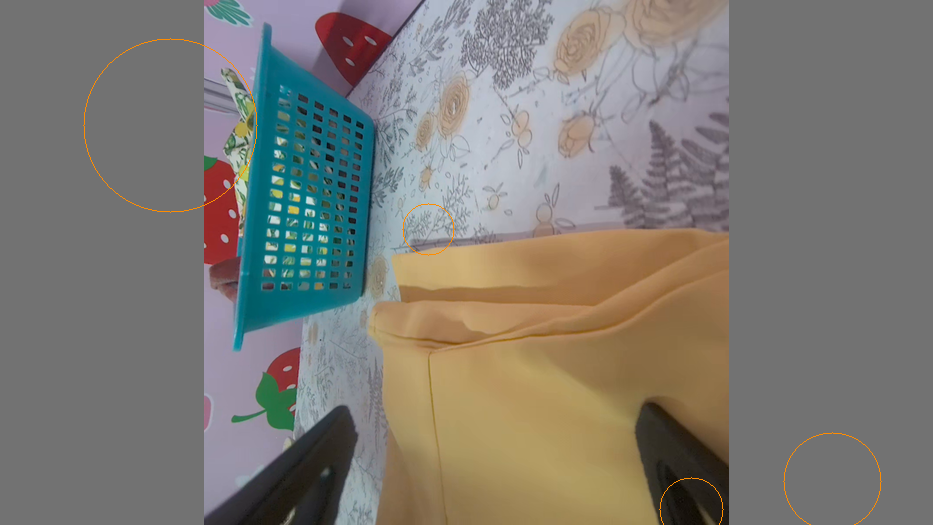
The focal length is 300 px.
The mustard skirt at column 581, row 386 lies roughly 3.8 centimetres from the fingertips.
